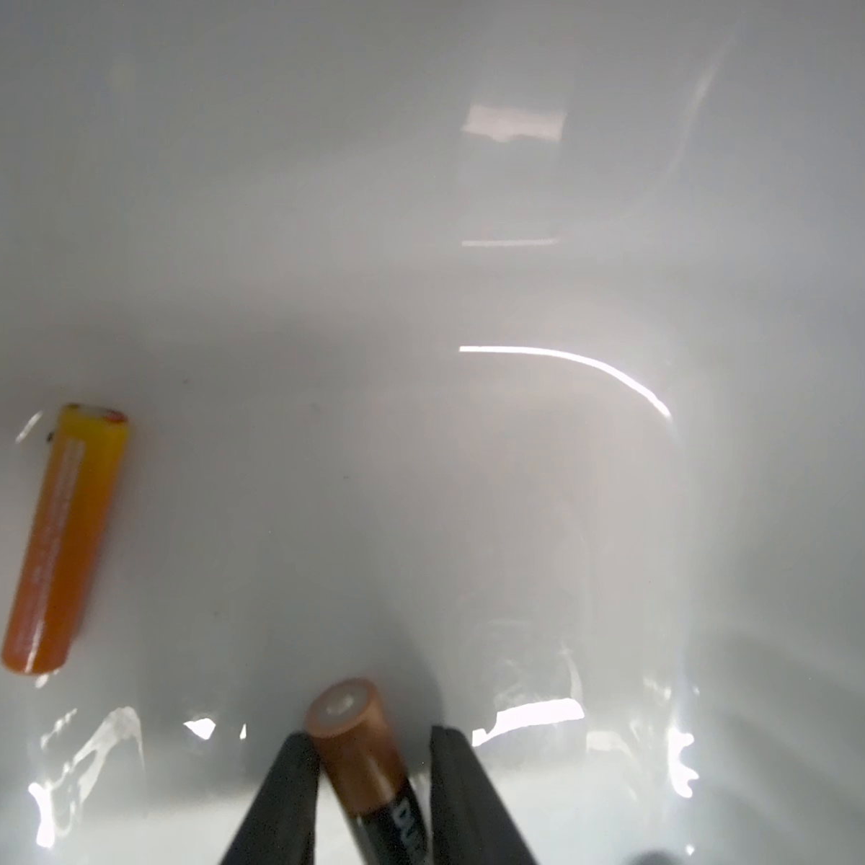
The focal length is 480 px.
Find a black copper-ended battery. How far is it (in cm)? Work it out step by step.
Pixel: (348, 725)
Edge pixels: (335, 790), (404, 764)
Size in pixels = sqrt((404 - 335)^2 + (790 - 764)^2) = 74 px
True size: about 1.2 cm
Distance = focal length * true size / size in pixels = 480 * 1.2 / 74 = 7.8 cm
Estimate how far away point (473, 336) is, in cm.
8.0
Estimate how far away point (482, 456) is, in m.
0.084
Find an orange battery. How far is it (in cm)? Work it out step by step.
Pixel: (89, 437)
Edge pixels: (30, 674), (97, 408)
Size in pixels = sqrt((97 - 30)^2 + (674 - 408)^2) = 274 px
True size: about 4.4 cm
Distance = focal length * true size / size in pixels = 480 * 4.4 / 274 = 7.7 cm
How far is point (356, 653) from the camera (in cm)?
8.9
